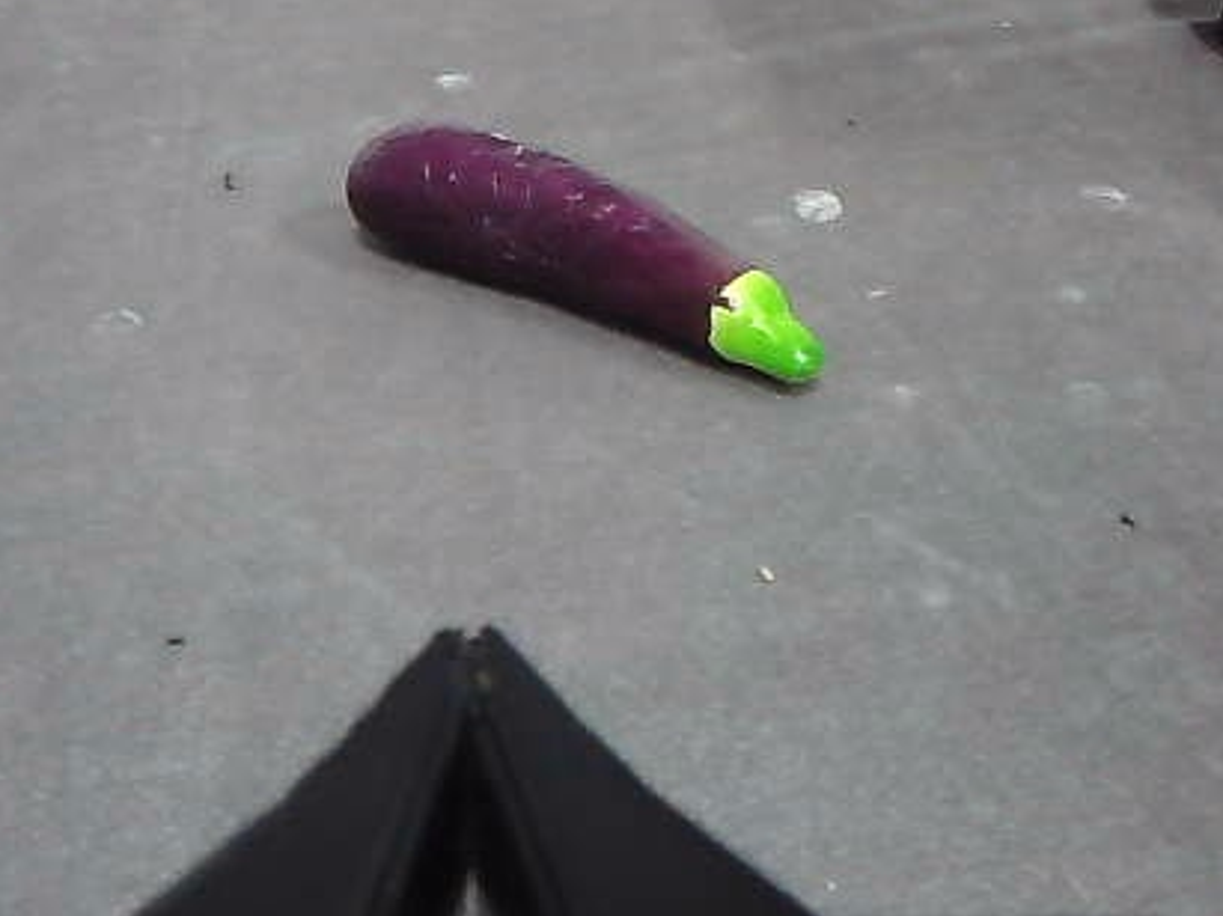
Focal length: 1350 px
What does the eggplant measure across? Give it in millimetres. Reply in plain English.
Edge to edge, the eggplant spans 38mm.

